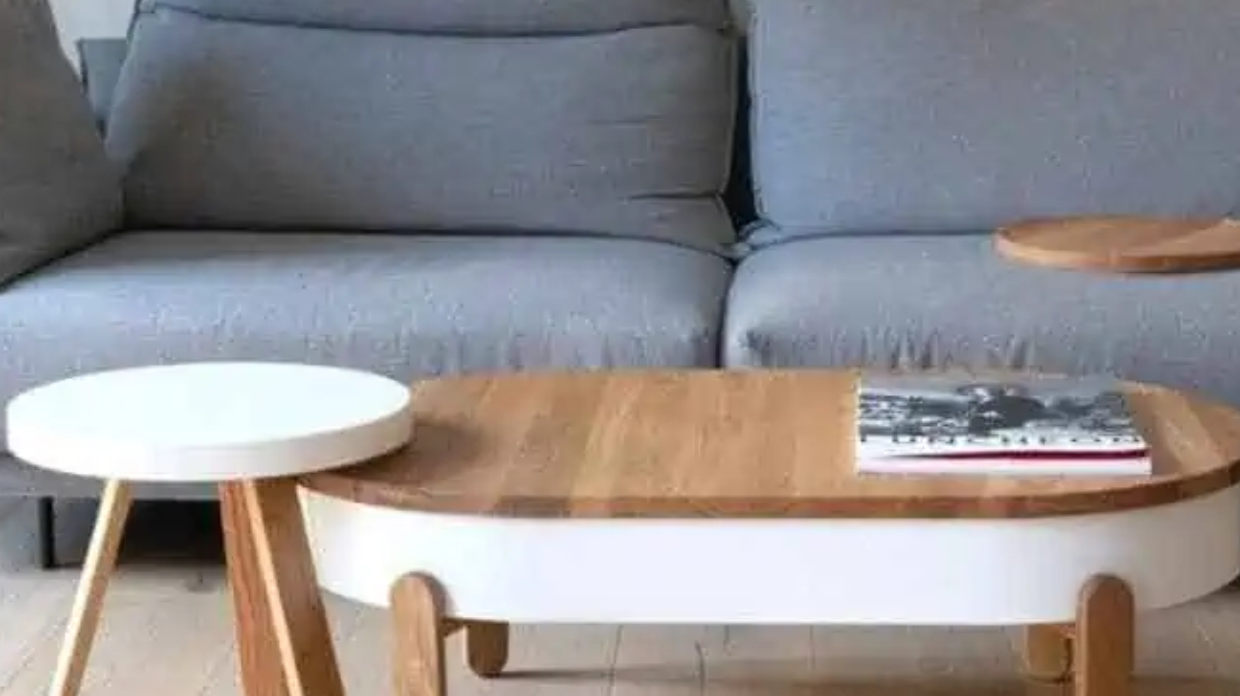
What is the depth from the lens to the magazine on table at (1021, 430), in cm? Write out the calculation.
Opposite edges: (854, 426), (1144, 428)
Physical span parallel to the image plane ≈ 27.3 cm
Apparent span = sqrt((1144 - 854)^2 + (428 - 426)^2) = 290 px
Focal length ≈ 2610 px
Depth = focal length * physical span / apparent span = 2610 * 27.3 / 290 = 245.7 cm
